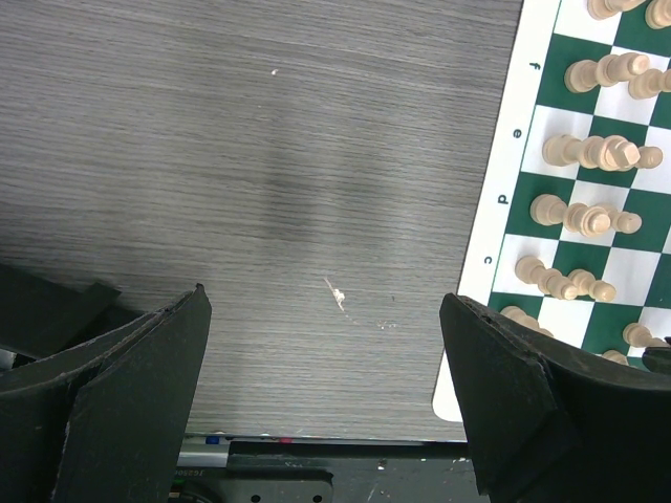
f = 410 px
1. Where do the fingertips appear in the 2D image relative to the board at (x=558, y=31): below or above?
In the 2D image, the fingertips are below the board at (x=558, y=31).
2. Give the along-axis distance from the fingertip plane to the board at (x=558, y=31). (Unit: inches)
The board at (x=558, y=31) is 5.9 in ahead.
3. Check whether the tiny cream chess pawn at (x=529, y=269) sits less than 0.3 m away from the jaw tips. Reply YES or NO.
YES
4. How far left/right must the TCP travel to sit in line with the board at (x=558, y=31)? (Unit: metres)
0.124 m to the right, approximately.
